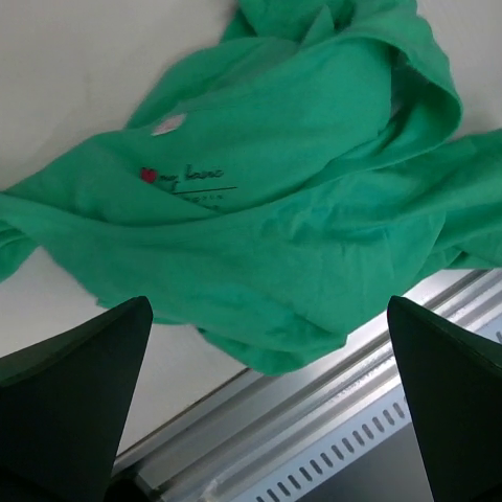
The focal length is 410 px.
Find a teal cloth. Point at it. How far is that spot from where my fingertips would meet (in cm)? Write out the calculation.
Where the fingertips would meet: at (267, 304), depth ≈ 14.9 cm
Teal cloth: at (284, 185), depth ≈ 23.0 cm
Forward = object depth - fingertip depth = 23.0 - 14.9 = 8.1 cm
Right of the fingertips ≈ 0.9 cm
Down from the fingertips ≈ -5.7 cm
Total distance = √(forward² + right² + down²) = √(8.1² + 0.9² + (-5.7)²) = 9.9 cm
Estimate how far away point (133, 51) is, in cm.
27.2
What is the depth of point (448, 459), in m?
0.101
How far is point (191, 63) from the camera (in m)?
0.254
